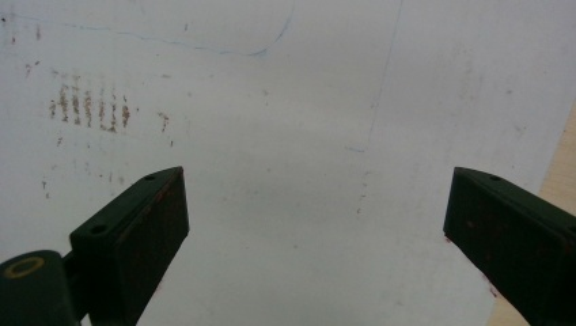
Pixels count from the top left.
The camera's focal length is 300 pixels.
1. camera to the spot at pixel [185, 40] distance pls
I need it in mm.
about 215 mm
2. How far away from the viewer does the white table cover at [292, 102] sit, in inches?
about 8.4 in
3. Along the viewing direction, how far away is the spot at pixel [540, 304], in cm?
about 6.4 cm
